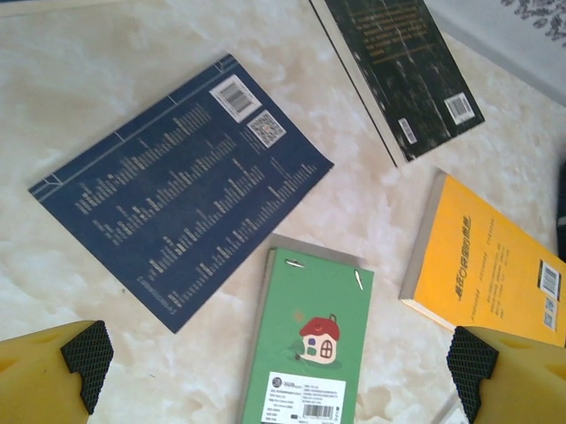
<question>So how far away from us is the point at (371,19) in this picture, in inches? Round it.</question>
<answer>14 inches</answer>
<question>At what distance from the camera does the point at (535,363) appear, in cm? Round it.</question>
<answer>7 centimetres</answer>
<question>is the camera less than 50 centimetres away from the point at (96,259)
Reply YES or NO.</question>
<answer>YES</answer>
